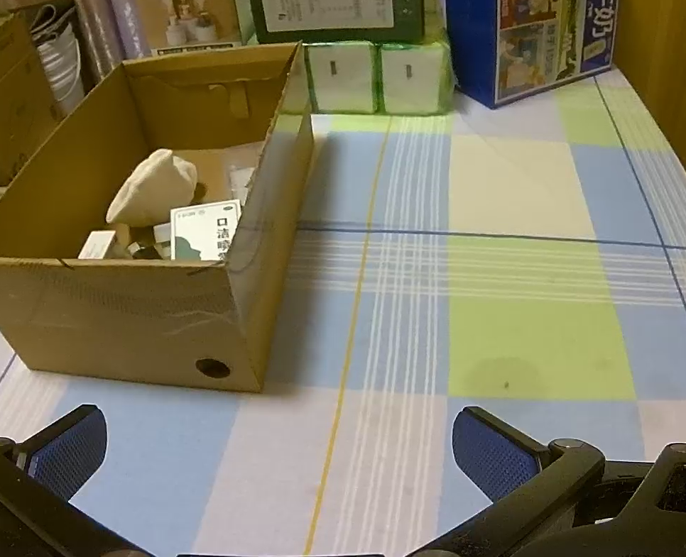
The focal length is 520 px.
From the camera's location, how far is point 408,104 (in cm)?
63.6

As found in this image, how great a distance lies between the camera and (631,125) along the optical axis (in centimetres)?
61.7

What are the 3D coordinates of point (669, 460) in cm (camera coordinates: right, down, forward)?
(5.8, 3.1, 7.6)

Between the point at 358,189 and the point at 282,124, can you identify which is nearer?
the point at 282,124

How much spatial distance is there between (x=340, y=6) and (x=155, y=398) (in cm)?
46.7

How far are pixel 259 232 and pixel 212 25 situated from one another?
407mm

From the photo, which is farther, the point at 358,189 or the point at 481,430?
the point at 358,189

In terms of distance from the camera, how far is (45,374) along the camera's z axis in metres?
0.395

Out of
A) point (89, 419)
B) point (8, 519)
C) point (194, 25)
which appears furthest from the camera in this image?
point (194, 25)

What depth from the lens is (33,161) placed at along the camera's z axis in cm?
40.0

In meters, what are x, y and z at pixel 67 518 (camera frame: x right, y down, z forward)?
(-0.037, 0.034, 0.061)

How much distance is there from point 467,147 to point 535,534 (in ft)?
1.869

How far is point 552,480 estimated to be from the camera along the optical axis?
77mm

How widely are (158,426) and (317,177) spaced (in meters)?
0.318

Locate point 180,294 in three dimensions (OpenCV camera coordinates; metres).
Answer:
(-0.096, 0.009, 0.305)

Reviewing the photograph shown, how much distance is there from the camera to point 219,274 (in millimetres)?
291

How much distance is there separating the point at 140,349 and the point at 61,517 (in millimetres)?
309

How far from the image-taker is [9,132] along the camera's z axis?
115.6cm

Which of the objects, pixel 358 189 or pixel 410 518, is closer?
pixel 410 518

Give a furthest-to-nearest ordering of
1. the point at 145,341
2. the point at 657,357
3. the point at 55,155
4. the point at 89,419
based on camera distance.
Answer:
the point at 55,155
the point at 657,357
the point at 145,341
the point at 89,419

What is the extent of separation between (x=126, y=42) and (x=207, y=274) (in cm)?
169.9

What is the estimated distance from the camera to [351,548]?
0.968ft

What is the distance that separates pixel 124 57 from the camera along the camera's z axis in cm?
164.2
